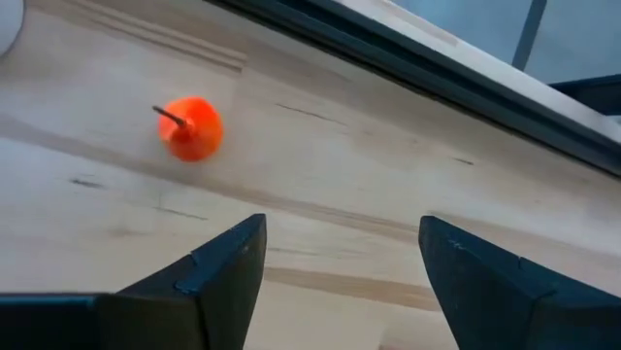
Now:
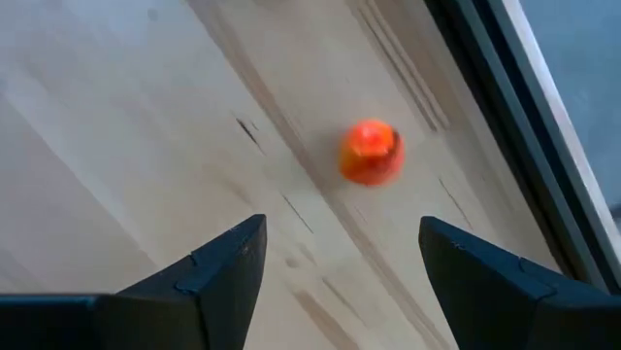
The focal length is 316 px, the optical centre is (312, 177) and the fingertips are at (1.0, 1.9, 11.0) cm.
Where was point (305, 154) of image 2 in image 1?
[145, 164]
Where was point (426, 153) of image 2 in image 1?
[247, 92]
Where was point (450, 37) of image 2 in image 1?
out of view
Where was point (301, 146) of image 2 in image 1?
[136, 161]
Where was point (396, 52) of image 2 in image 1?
[152, 32]
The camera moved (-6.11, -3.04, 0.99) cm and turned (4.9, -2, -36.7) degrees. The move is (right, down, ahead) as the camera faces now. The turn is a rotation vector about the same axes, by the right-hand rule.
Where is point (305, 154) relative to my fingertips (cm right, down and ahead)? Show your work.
In image 1: (145, 164)
Lens distortion: small
With the camera's turn undone = (145, 164) rotated by (-4.9, 2, 36.7) degrees = (191, 98)
Parallax in x = 191 - 305 = -114 px
Pixels from centre = 191 - 312 = -121 px
Depth = (focal length * move right - pixels from centre * move ahead) / parallax = (316 * (-6.11) - (-121) * 0.99) / (-114) = (-1930.76 - (-119.79)) / (-114) = -1810.97 / (-114) = 15.9 cm
Right of the camera = (x - centre x) * depth / focal length = (305 - 312) * 15.9 / 316 = -0.4 cm
Down from the camera = (y - centre y) * depth / focal length = (154 - 177) * 15.9 / 316 = -1.2 cm
From the fingertips = (right, down, depth) - fingertips = (-0.4, -1.2, 15.9) - (1.0, 1.9, 11.0) = (-1.4, -3.1, 4.9) cm
Is that point where the fingertips would close? no
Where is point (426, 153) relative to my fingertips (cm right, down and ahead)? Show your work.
In image 1: (247, 92)
Lens distortion: small
With the camera's turn undone = (247, 92) rotated by (-4.9, 2, 36.7) degrees = (313, 101)
Parallax in x = 313 - 426 = -113 px
Pixels from centre = 313 - 312 = 1 px
Depth = (focal length * move right - pixels from centre * move ahead) / parallax = (316 * (-6.11) - 1 * 0.99) / (-113) = (-1930.76 - 0.99) / (-113) = -1931.75 / (-113) = 17.1 cm
Right of the camera = (x - centre x) * depth / focal length = (426 - 312) * 17.1 / 316 = 6.2 cm
Down from the camera = (y - centre y) * depth / focal length = (153 - 177) * 17.1 / 316 = -1.3 cm
From the fingertips = (right, down, depth) - fingertips = (6.2, -1.3, 17.1) - (1.0, 1.9, 11.0) = (5.2, -3.2, 6.1) cm
Is that point where the fingertips would close? no
